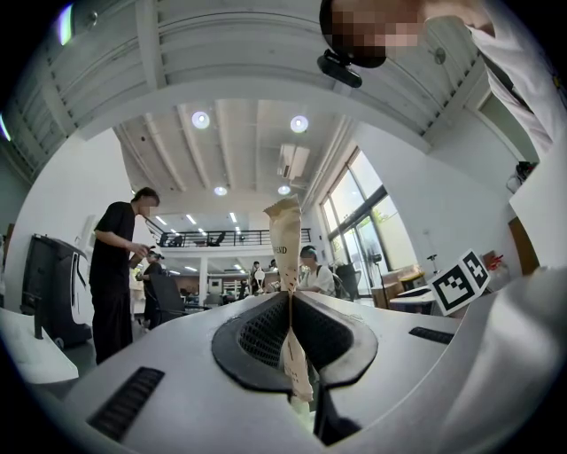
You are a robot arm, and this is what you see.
What depth does the camera see the spot at (262, 249) at?

about 18.8 feet

What distance separates the spot at (280, 109) from the camera?

about 11.4 feet

what depth is the spot at (173, 188) at

about 17.7 feet

Check: the spot at (243, 129) nearer than 7 feet to camera?

no

What distance separates the spot at (392, 160) from the camera?

about 7.5 feet

Check: the spot at (174, 259) nearer than 7 feet to camera?

no

Find the depth of the spot at (305, 111).

about 11.5 feet

Distance of the spot at (262, 249) relative to the spot at (243, 129)?

about 15.8 feet

